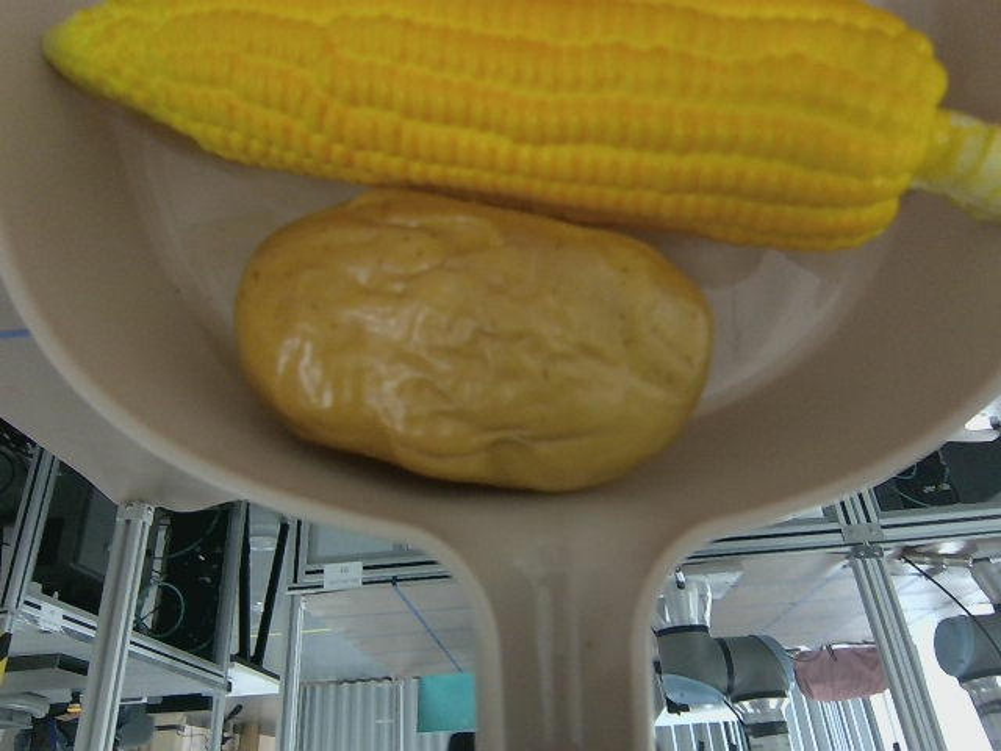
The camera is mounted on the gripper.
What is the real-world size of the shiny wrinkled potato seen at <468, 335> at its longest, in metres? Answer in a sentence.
The physical length of the shiny wrinkled potato seen at <468, 335> comes to roughly 0.080 meters.
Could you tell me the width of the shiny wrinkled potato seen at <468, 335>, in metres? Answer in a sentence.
For the shiny wrinkled potato seen at <468, 335>, the width is 0.046 meters.
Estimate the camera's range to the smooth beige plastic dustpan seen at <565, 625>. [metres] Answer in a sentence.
In this image, the depth of the smooth beige plastic dustpan seen at <565, 625> is roughly 0.099 meters.
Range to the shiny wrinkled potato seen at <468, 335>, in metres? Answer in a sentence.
From where the picture was taken, the shiny wrinkled potato seen at <468, 335> is about 0.111 meters away.
